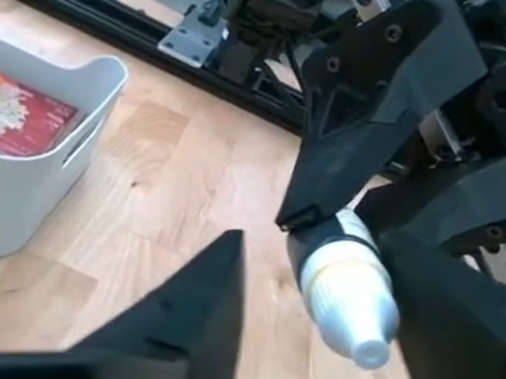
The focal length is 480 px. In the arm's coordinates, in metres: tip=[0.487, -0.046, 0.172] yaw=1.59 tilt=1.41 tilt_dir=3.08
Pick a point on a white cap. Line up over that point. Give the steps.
White cap: at (348, 290)
Going straight down, the gripper lands at: (310, 246)
Offset right in the picture: about 0.001 m
Offset up in the picture: about -0.023 m
Picture right, in the arm's axes = (cos(yaw), sin(yaw)) = (cos(1.59), sin(1.59)) = (-0.019, 1.000)
Picture up, in the arm's axes = (-sin(yaw), cos(yaw)) = (-1.000, -0.019)
Move = offset right * picture right + offset up * picture up = 0.001 * (-0.019, 1.000) + (-0.023) * (-1.000, -0.019) = (0.023, 0.001) m
New position = tip + move = (0.487, -0.046) + (0.023, 0.001) = (0.510, -0.045) m
Distance to move = sqrt(0.023^2 + 0.001^2) = 0.023 m
Lined up before the move (within 0.02 m)? 0.023 >= 0.02, so no
